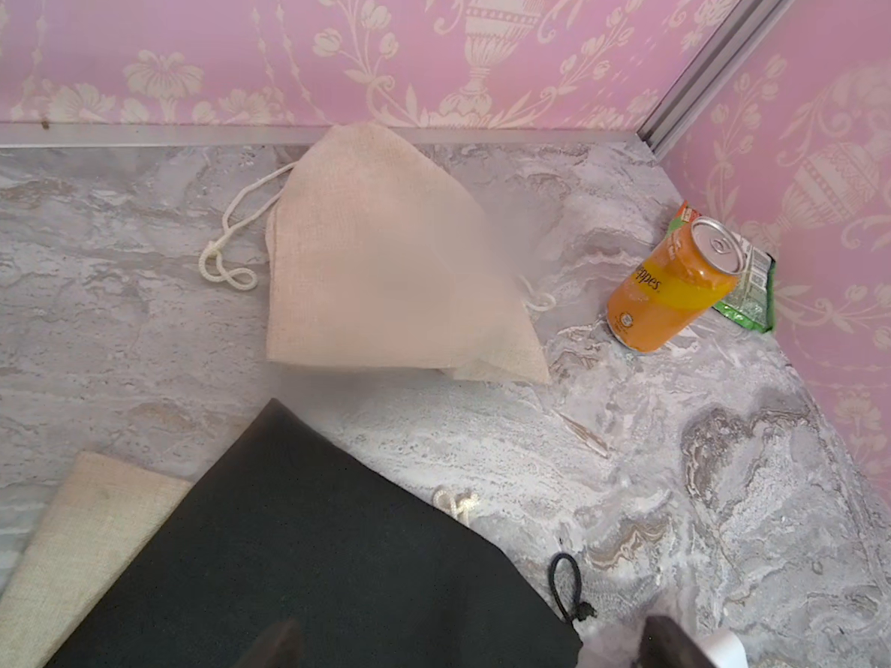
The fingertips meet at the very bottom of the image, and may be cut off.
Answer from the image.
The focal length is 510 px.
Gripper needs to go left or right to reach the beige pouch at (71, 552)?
left

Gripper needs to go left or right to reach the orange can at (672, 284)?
right

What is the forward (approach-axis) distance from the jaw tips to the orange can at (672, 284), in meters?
0.327 m

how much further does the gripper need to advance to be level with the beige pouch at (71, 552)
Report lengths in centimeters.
11.8 cm

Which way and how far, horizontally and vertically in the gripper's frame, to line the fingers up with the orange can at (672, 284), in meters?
0.160 m right and 0.048 m down

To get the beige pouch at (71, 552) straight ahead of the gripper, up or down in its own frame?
down

